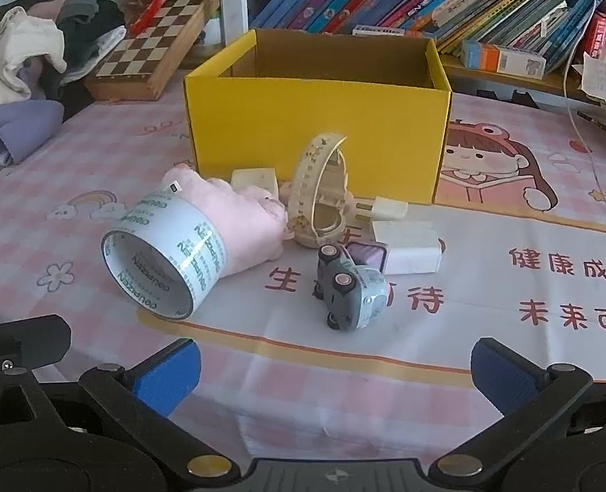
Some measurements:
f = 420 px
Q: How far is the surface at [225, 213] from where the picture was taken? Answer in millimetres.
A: 289 mm
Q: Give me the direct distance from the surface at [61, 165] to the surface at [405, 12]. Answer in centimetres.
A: 60.4 cm
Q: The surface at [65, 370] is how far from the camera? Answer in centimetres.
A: 28.6 cm
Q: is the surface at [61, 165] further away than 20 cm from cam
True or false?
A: true
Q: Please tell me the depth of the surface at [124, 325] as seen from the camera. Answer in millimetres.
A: 293 mm
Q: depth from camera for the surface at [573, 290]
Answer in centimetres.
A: 30.3 cm
